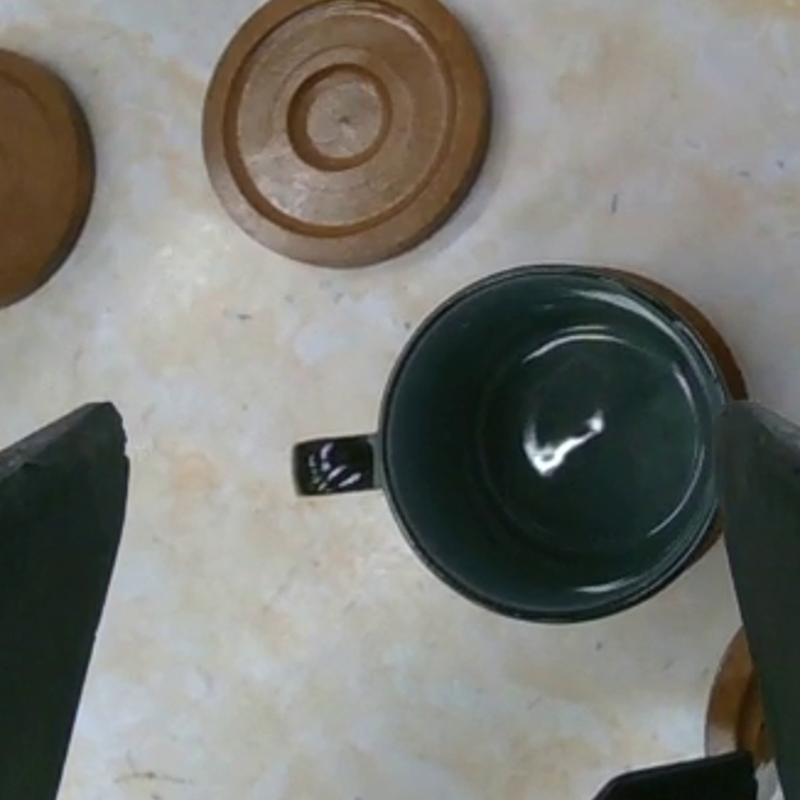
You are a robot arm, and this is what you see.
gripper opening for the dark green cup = 93 mm.
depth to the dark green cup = 343 mm.
